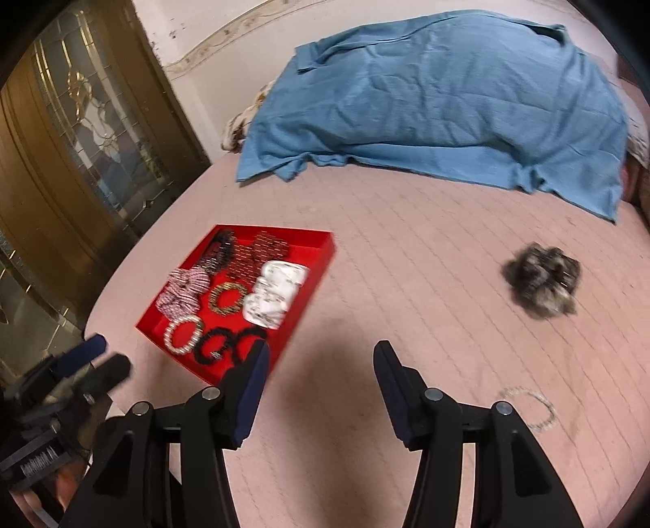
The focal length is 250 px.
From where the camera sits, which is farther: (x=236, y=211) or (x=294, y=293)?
(x=236, y=211)

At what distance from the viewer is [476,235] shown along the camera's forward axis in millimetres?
298

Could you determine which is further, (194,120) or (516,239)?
(194,120)

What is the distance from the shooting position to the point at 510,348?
196mm

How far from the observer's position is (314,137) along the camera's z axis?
0.523 m

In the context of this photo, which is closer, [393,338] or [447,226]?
[393,338]

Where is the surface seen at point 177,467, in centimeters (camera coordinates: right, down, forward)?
(-17.0, 22.1, 19.6)

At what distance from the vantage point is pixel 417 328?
0.247 m

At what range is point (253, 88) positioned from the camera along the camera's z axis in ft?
2.580

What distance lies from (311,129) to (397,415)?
0.591 metres

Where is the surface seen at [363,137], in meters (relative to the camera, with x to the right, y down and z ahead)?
(0.093, -0.310, 0.471)

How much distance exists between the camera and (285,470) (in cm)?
18.0

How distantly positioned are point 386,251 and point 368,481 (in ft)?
0.893

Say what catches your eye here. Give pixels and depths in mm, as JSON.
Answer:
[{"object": "tray", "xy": [321, 252], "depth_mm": 307}]

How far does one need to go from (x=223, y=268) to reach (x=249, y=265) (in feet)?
0.240

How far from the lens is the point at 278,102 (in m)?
0.579

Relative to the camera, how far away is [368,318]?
27.0 cm

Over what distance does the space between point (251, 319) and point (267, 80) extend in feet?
3.156
